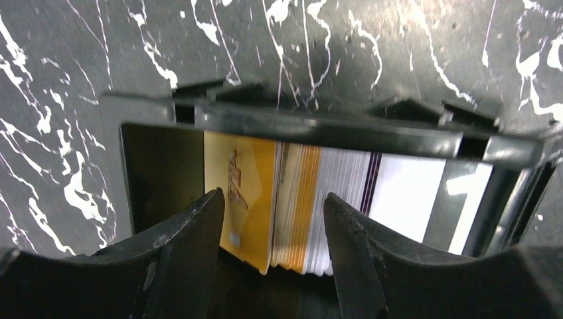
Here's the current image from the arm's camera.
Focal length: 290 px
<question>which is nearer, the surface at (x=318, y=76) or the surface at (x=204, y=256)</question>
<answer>The surface at (x=204, y=256).</answer>
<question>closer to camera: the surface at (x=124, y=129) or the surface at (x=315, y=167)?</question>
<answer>The surface at (x=124, y=129).</answer>
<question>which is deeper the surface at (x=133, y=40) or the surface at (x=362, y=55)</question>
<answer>The surface at (x=133, y=40).</answer>
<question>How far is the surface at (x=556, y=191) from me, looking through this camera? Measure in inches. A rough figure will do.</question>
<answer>6 inches.</answer>
